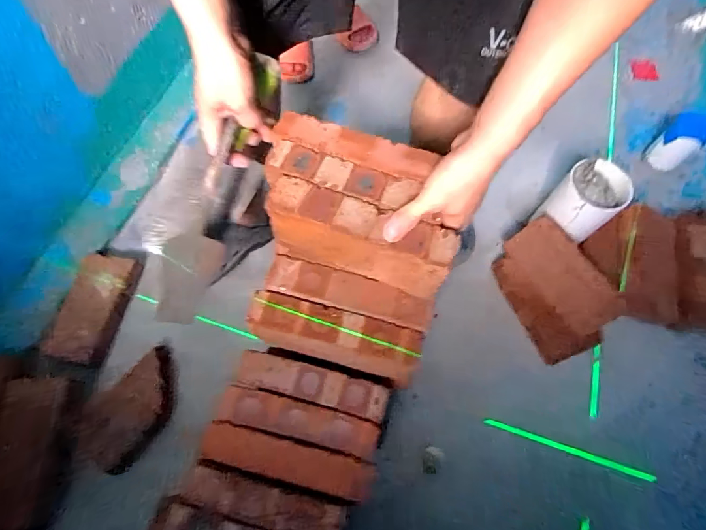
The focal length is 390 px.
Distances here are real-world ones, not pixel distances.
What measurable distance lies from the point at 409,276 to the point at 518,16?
0.965 ft

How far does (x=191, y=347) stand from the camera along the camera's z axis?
0.75 metres

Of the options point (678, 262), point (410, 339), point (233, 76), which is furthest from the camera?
point (678, 262)

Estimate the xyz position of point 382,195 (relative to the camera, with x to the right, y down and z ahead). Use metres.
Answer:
(0.032, -0.076, 0.419)

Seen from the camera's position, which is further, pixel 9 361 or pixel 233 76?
pixel 9 361

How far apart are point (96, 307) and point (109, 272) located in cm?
6.8

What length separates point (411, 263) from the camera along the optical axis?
40.7 centimetres

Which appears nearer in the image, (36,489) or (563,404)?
(36,489)

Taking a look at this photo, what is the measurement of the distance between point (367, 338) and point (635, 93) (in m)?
0.94

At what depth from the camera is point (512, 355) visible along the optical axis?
756 mm

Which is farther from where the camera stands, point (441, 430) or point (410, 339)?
point (441, 430)

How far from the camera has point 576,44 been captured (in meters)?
0.28

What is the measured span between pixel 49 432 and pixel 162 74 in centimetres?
72.8

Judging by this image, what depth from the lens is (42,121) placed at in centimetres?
67.8

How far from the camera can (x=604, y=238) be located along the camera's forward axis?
718 millimetres

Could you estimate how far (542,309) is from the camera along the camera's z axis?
691 millimetres

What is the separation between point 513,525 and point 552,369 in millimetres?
266

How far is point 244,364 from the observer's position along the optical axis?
1.696 ft

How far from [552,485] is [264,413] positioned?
0.51 m

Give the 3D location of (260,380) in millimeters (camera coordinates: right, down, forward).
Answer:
(-121, 151, 521)

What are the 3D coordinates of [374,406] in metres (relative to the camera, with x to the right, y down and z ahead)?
(0.029, 0.185, 0.520)

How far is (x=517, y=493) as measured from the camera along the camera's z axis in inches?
26.57

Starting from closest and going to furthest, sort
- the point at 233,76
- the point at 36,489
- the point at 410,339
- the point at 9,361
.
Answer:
the point at 233,76, the point at 410,339, the point at 36,489, the point at 9,361
